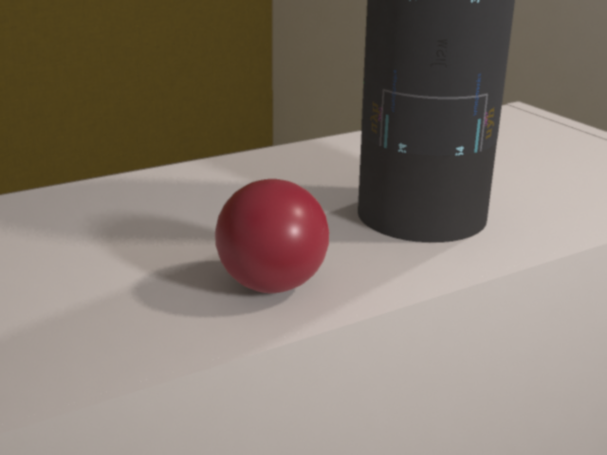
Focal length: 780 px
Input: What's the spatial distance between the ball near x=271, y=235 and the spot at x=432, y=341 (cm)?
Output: 8 cm
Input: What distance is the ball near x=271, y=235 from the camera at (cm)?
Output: 27 cm
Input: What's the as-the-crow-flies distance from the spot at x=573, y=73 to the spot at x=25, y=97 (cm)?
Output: 211 cm
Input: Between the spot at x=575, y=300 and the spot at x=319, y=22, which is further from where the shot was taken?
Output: The spot at x=319, y=22
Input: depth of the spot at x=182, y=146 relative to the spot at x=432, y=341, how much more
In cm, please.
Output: 326 cm
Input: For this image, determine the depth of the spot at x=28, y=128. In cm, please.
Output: 286 cm
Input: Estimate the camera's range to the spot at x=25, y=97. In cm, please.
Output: 281 cm
